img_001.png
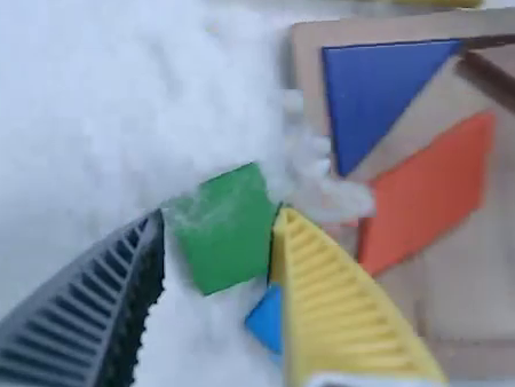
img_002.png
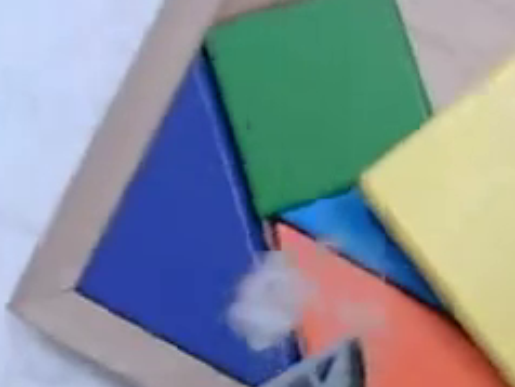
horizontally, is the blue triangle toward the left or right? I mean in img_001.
right
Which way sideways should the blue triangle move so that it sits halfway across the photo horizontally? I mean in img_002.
right
